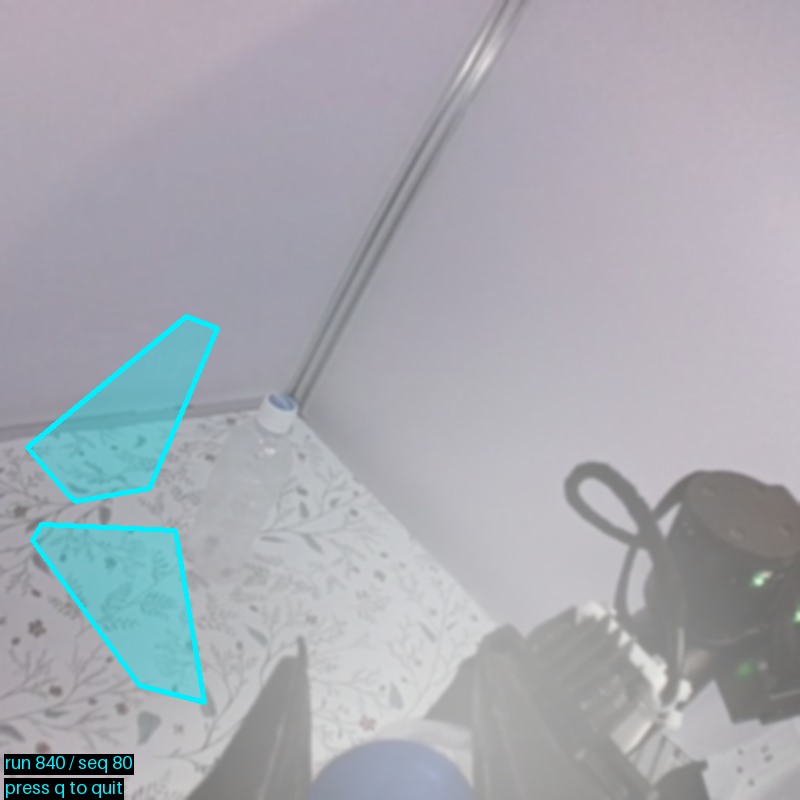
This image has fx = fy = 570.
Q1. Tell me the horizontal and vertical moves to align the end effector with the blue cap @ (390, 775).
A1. Depth aside, aligning with the blue cap @ (390, 775) needs a move of 0.0 cm right and 0.5 cm down.

